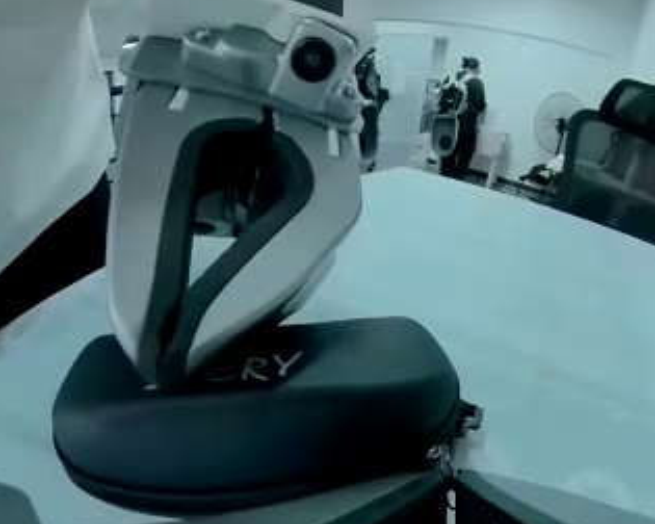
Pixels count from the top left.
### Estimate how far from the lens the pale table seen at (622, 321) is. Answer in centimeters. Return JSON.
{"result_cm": 17.9}

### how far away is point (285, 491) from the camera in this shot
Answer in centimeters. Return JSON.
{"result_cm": 8.4}

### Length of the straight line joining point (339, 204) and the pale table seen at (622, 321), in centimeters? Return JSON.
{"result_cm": 24.7}

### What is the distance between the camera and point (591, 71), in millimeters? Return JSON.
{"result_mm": 2690}

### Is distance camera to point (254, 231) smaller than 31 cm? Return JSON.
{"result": true}

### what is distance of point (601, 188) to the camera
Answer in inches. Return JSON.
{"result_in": 28.4}

